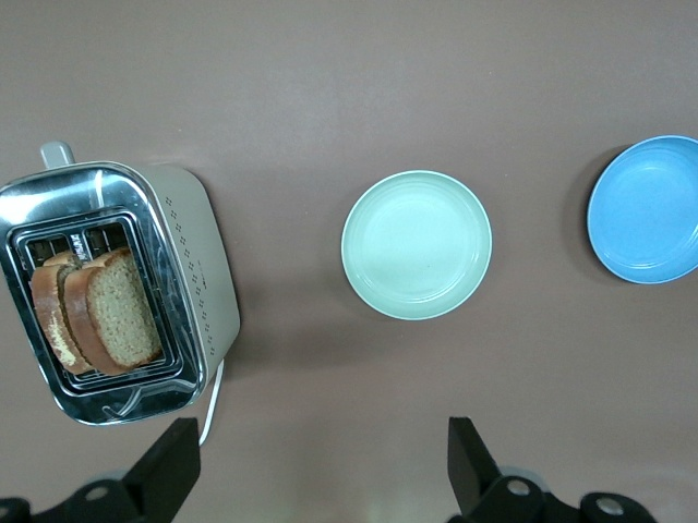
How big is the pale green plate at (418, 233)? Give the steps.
Actual span ≈ 19.9 cm
Edge pixels: (341, 245), (491, 245)
Span in pixels = 491 - 341 = 150 px
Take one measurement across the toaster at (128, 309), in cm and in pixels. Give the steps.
Actual span ≈ 24.5 cm
Edge pixels: (83, 162), (160, 413)
Span in pixels = √((160 - 83)² + (413 - 162)²) = 263 px
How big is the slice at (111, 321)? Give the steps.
Actual span ≈ 10.2 cm
Edge pixels: (91, 261), (128, 371)
Span in pixels = √((128 - 91)² + (371 - 261)²) = 116 px
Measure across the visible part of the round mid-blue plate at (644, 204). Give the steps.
Actual span ≈ 19.0 cm
Edge pixels: (642, 142), (642, 282)
Span in pixels = 282 - 142 = 140 px
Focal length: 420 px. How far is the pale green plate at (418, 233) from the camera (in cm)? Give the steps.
Depth = focal length · actual span / span in pixels = 420 · 19.9 / 150 = 55.7 cm
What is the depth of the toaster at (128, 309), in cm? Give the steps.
Depth = focal length · actual span / span in pixels = 420 · 24.5 / 263 = 39.1 cm
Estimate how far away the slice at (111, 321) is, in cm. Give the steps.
Depth = focal length · actual span / span in pixels = 420 · 10.2 / 116 = 36.9 cm
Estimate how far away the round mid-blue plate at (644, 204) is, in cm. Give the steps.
Depth = focal length · actual span / span in pixels = 420 · 19.0 / 140 = 57.0 cm
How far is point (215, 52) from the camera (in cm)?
51.6
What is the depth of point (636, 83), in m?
0.547
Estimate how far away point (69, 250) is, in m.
0.388
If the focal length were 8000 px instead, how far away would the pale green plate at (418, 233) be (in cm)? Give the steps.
Depth = focal length · actual span / span in pixels = 8000 · 19.9 / 150 = 1061.3 cm
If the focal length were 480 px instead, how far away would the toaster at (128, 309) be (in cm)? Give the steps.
Depth = focal length · actual span / span in pixels = 480 · 24.5 / 263 = 44.7 cm
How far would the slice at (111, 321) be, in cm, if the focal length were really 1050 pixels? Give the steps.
Depth = focal length · actual span / span in pixels = 1050 · 10.2 / 116 = 92.3 cm
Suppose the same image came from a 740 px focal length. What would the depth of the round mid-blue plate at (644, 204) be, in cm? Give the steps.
Depth = focal length · actual span / span in pixels = 740 · 19.0 / 140 = 100.4 cm
